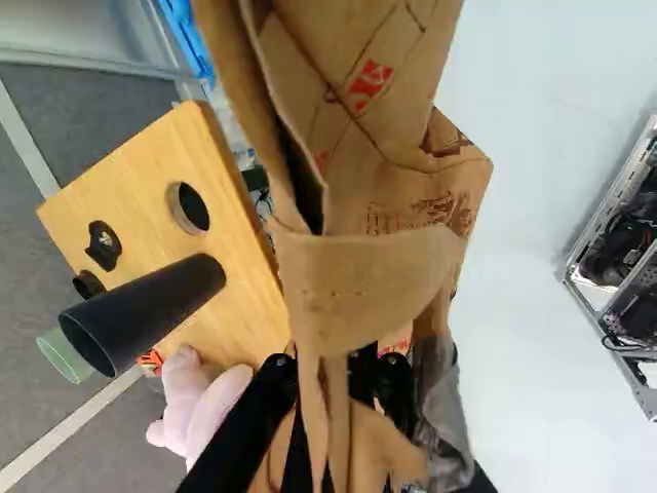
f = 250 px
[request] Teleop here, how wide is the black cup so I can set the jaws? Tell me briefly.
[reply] I'd estimate 3.0 in.
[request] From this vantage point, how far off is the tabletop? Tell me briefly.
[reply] It's 15.4 in away.
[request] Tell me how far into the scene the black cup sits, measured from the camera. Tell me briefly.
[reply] Somewhere near 10.7 in.
